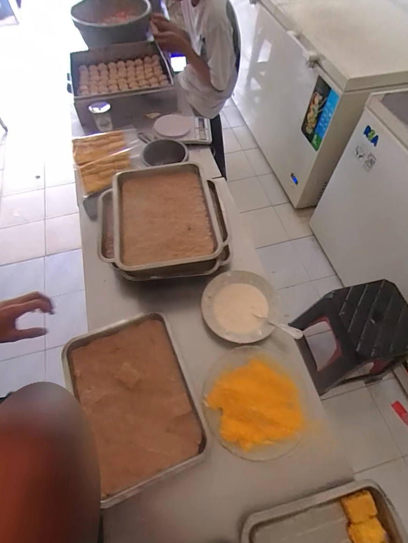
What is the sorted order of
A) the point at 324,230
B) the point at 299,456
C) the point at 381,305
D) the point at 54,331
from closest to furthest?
the point at 299,456 < the point at 381,305 < the point at 54,331 < the point at 324,230

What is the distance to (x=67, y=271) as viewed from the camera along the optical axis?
1.80 meters

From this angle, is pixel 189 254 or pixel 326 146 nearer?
pixel 189 254

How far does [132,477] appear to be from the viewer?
58.7 centimetres

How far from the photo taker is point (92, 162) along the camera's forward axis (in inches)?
39.43

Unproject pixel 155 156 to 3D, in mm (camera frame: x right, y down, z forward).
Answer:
(-173, -408, 1055)

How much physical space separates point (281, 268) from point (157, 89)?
1.15m

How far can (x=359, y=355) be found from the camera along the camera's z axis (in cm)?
103.5

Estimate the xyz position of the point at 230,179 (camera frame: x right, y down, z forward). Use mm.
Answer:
(218, -752, 2434)

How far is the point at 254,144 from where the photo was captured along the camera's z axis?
2.30 meters

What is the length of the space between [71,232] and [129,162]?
3.684ft

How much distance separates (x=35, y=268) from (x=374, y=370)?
6.164 feet

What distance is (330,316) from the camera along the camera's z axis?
44.10 inches

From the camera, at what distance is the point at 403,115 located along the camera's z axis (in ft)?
4.62

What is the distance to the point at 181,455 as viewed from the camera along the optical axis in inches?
23.66

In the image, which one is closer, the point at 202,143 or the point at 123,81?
the point at 202,143

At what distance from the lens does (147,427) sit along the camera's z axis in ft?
2.08

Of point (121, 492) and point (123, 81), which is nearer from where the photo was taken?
point (121, 492)

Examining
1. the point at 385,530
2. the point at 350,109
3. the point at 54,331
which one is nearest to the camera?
the point at 385,530

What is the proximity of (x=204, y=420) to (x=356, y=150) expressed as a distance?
1386 millimetres

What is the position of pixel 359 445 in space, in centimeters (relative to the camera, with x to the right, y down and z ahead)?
(69.9, 78.4, 133.8)

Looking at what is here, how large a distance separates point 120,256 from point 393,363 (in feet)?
3.94

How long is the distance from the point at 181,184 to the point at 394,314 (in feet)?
2.96
